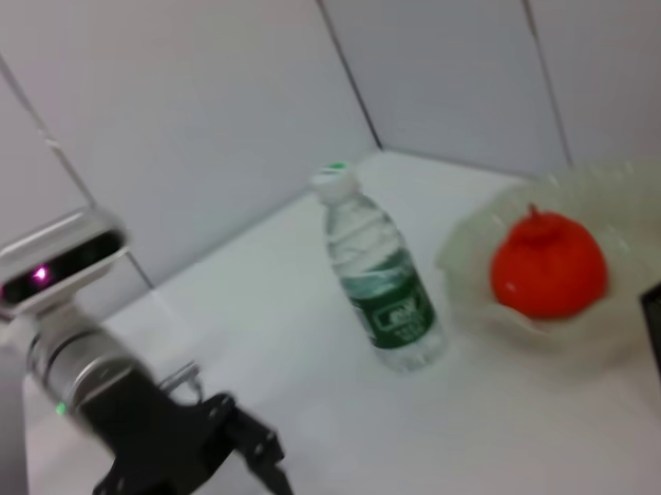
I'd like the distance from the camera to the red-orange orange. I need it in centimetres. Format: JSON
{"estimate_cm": 48.1}
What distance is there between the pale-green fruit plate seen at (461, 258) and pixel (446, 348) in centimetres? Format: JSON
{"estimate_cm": 7.9}
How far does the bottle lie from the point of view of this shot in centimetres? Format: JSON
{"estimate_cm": 48.2}
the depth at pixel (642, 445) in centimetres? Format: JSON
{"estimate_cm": 37.9}
